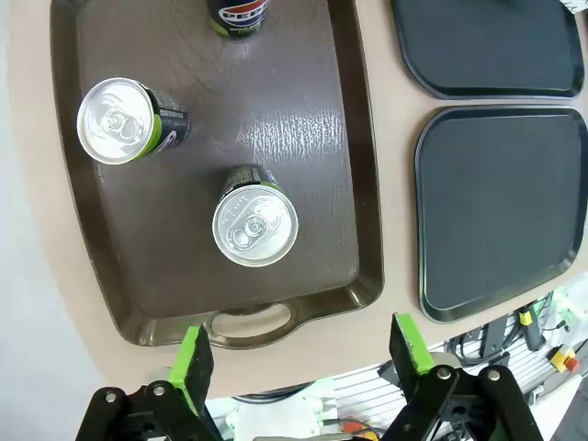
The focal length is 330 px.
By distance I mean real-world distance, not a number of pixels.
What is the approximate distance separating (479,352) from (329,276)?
0.54m

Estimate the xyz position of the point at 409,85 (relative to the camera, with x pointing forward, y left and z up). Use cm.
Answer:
(30.7, -11.8, 14.2)

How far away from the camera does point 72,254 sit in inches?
11.90

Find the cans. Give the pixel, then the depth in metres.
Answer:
[125, 119], 0.170 metres

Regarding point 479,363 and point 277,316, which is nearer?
point 277,316

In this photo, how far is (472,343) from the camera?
624mm

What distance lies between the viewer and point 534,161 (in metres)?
0.35

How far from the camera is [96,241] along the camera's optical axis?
0.950 ft

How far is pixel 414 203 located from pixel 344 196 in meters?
0.08

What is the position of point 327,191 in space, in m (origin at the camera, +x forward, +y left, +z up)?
(0.324, -0.033, 0.033)

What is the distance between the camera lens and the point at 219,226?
0.640 feet

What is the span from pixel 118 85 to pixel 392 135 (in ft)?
0.84

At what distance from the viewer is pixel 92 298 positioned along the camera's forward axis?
32.0cm

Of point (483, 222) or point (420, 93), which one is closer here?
point (420, 93)

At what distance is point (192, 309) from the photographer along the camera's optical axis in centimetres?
34.0

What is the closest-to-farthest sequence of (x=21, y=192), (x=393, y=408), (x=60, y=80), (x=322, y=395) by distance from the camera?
(x=60, y=80) → (x=21, y=192) → (x=322, y=395) → (x=393, y=408)

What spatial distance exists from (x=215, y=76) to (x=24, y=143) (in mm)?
218

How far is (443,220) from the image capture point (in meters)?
0.35
